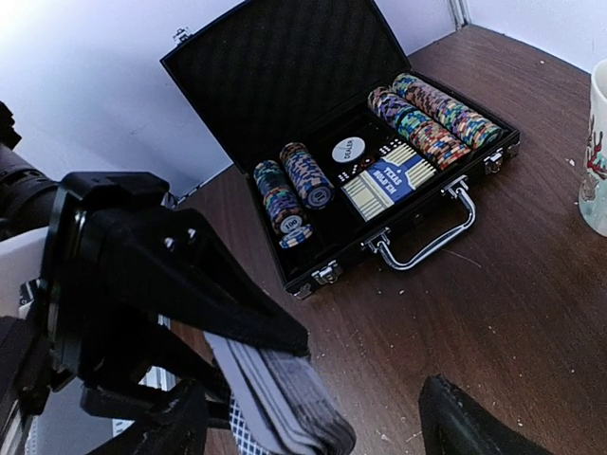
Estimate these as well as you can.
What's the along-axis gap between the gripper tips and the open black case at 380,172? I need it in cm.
27.6 centimeters
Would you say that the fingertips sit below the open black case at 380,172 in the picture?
yes
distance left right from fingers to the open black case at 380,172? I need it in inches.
right: 3.1 inches
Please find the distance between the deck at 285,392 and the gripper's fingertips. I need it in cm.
1.0 centimeters
